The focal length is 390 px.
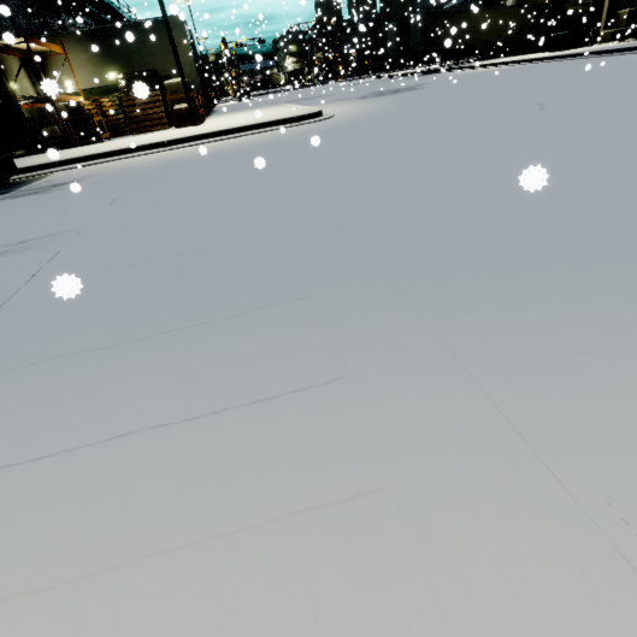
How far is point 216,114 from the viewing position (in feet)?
73.4

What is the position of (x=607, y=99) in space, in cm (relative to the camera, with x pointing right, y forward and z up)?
(569, 744, 432)

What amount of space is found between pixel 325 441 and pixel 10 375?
1.98m

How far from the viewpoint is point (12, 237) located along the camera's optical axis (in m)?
5.18

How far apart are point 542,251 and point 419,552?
2156 millimetres

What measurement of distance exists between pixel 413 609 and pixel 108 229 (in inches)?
198

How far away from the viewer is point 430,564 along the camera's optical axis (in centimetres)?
110

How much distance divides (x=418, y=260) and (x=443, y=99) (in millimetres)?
12300

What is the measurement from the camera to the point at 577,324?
1857mm

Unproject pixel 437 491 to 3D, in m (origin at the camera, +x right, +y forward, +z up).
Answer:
(0.39, 1.27, -0.56)

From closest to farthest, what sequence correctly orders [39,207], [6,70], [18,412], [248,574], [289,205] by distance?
[248,574]
[18,412]
[289,205]
[39,207]
[6,70]

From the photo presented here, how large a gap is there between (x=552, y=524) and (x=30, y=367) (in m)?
2.67

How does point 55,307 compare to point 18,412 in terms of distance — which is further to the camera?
point 55,307

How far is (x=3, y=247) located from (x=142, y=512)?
508 centimetres

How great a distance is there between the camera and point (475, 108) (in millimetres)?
9224

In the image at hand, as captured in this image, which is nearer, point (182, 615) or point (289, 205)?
point (182, 615)

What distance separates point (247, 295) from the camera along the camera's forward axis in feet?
8.65

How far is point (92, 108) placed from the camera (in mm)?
19655

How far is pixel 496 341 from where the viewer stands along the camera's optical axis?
1855mm

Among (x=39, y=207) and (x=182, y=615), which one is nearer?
(x=182, y=615)

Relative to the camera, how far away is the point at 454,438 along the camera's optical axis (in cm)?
142

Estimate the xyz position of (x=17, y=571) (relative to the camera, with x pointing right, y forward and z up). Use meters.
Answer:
(-0.97, 1.26, -0.81)

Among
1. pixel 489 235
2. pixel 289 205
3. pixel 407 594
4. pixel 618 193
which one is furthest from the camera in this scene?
pixel 289 205
